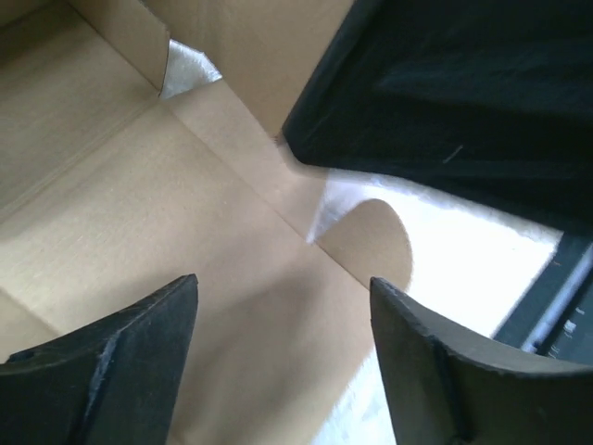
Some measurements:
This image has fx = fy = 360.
depth from camera for the surface at (258,284)
Reply in plain English. 17.5 cm, roughly.
How far does the surface at (144,74) lie from the point of view of this shot? Reply in plain English. It's 16.9 cm away.
between the surface at (72,321) and the surface at (258,350) which is further from camera
Reply in plain English. That would be the surface at (258,350).
